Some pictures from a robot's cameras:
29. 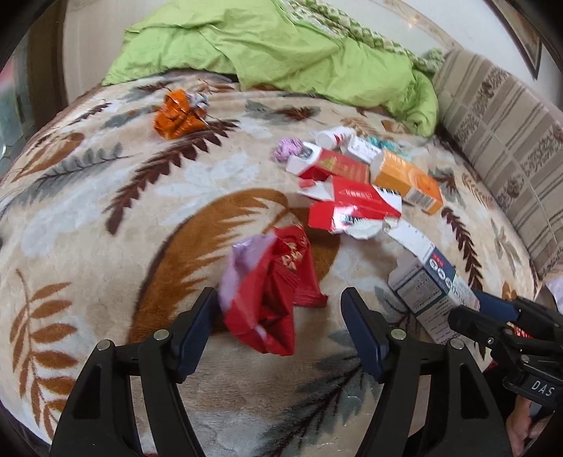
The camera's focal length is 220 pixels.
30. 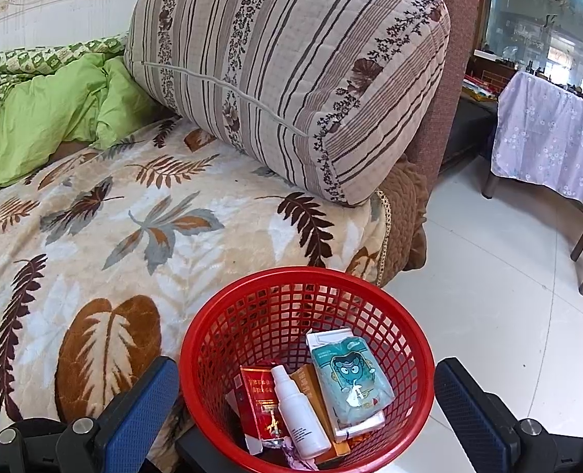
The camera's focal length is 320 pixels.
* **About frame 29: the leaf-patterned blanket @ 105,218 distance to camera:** 0.135 m
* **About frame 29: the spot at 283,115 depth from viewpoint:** 0.338 m
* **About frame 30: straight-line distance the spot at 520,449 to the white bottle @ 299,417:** 0.232 m
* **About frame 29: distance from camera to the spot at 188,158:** 0.207 m
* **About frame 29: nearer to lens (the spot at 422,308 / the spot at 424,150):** the spot at 422,308
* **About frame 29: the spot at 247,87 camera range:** 0.417 m
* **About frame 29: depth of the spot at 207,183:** 0.187 m
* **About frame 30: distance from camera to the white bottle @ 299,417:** 0.246 m
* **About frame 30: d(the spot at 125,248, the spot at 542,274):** 1.428 m
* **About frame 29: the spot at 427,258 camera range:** 0.129 m
